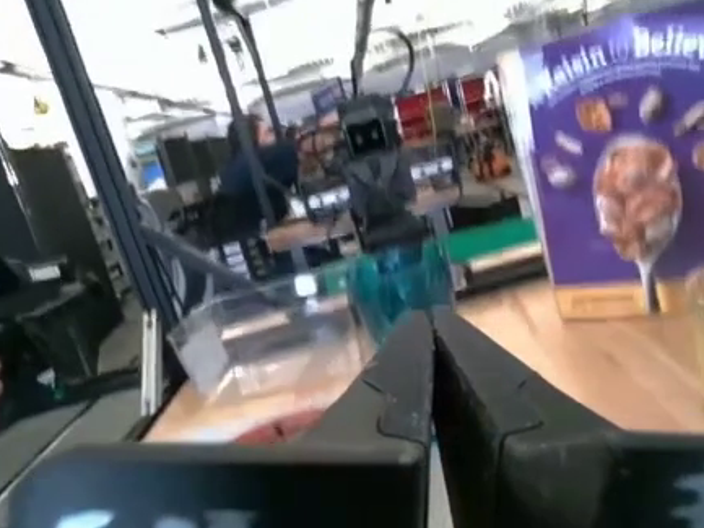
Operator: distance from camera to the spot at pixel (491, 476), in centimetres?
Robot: around 6.5 centimetres
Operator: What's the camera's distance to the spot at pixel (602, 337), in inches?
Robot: around 21.2 inches
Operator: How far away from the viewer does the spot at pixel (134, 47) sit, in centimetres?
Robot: around 492.5 centimetres
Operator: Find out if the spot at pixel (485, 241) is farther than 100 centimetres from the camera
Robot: yes
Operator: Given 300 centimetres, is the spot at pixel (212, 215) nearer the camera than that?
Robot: yes
